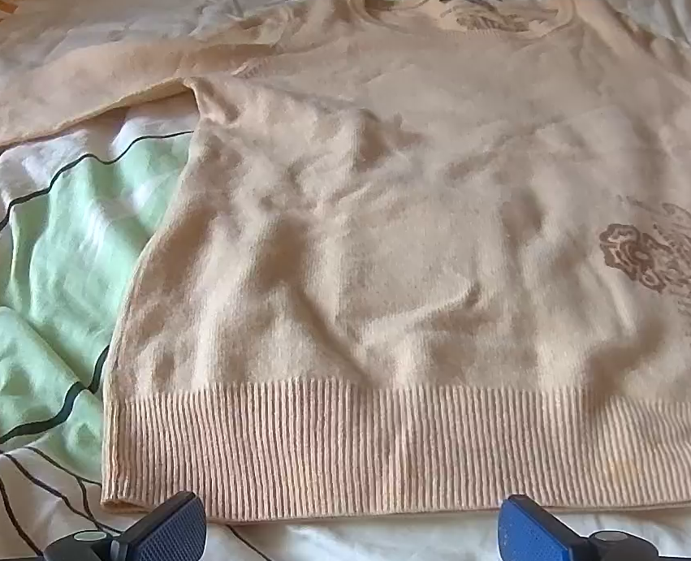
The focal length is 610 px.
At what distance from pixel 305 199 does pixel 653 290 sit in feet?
0.60

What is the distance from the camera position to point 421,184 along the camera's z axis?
319 mm

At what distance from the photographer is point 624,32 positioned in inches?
17.42

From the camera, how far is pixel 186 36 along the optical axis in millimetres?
482

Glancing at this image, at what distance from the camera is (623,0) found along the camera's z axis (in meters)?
0.52

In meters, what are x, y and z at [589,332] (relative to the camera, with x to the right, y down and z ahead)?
(0.108, 0.021, 0.251)

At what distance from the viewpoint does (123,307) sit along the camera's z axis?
0.27 m

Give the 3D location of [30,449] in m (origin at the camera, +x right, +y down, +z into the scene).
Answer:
(-0.124, 0.062, 0.208)

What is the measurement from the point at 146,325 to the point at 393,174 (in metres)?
0.15

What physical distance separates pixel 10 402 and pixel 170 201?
0.14 m

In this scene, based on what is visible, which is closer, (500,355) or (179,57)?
(500,355)

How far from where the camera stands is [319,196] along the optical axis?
0.32 meters

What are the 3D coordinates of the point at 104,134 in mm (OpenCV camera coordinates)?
(-164, -105, 387)

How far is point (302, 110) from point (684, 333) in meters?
0.25

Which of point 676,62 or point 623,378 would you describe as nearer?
point 623,378

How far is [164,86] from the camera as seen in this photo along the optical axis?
39.1cm

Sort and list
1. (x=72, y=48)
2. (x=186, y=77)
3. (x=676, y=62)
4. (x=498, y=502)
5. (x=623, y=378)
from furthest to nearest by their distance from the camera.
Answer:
1. (x=72, y=48)
2. (x=676, y=62)
3. (x=186, y=77)
4. (x=623, y=378)
5. (x=498, y=502)

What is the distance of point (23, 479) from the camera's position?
0.614ft

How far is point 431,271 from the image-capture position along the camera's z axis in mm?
278

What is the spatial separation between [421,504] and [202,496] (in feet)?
0.27

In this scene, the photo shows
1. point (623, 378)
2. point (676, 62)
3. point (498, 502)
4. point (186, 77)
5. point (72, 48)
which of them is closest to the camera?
point (498, 502)

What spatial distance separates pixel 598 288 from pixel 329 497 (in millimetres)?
160

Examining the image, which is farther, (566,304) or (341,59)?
(341,59)
